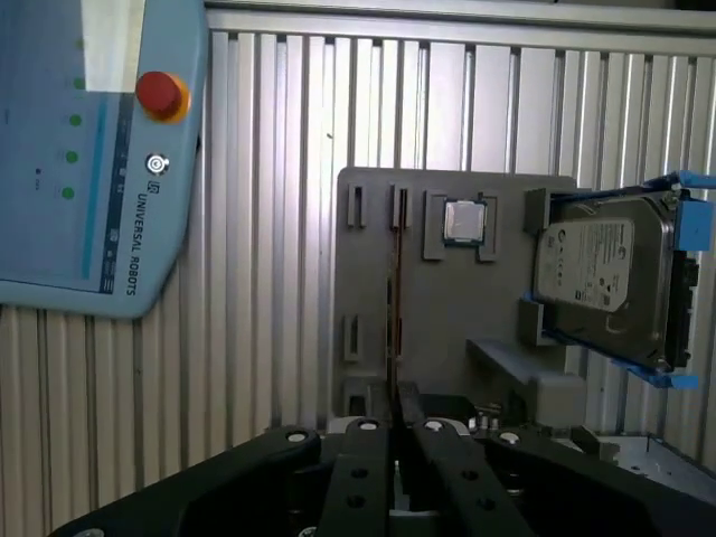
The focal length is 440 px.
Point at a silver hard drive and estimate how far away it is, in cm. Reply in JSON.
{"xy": [599, 281], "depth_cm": 29.1}
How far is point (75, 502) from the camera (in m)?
0.387
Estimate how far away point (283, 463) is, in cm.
10.4
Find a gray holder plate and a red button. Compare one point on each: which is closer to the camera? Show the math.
Gray holder plate: pixel (492, 314), depth ≈ 38.4 cm
Red button: pixel (160, 94), depth ≈ 31.2 cm
Compare the depths: 31.2 < 38.4
Closer: red button
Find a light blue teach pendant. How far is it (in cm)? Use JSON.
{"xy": [78, 168], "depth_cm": 33.6}
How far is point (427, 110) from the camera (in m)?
0.375
